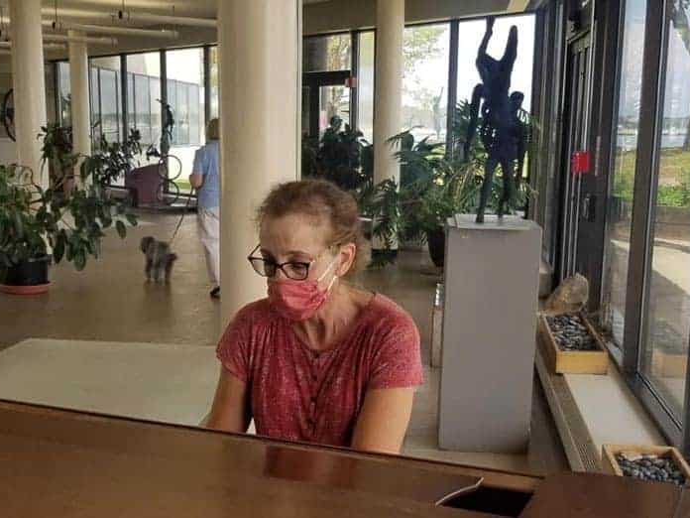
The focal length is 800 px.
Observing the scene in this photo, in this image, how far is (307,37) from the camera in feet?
39.1

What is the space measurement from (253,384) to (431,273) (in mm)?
6745

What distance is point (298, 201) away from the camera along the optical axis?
1.68 meters

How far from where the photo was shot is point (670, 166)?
366 centimetres

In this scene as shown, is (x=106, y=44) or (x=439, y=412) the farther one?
(x=106, y=44)

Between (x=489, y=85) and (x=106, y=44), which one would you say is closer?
(x=489, y=85)

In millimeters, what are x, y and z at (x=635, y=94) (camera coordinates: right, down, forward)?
(1662, -937, 4551)

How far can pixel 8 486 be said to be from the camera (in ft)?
3.34

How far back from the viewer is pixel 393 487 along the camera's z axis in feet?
3.34

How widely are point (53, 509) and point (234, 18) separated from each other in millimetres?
2946

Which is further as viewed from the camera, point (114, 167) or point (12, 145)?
point (12, 145)

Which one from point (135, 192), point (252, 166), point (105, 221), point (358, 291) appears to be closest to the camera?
point (358, 291)

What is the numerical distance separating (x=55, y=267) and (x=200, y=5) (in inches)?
238

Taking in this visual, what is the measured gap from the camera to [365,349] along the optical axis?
5.56ft

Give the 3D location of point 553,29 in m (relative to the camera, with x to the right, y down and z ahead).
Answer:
(2.16, -2.37, 8.23)

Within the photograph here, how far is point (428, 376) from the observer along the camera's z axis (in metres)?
5.01

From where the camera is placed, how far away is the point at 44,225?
6.34 meters

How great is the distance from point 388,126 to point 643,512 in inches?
338

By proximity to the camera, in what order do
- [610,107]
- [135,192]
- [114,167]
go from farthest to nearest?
[135,192] > [114,167] > [610,107]

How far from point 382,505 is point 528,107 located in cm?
869

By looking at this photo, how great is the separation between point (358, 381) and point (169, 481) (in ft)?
2.34

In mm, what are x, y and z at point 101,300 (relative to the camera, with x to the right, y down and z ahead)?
(-2077, 351, 6779)

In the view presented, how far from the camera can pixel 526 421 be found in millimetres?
3854
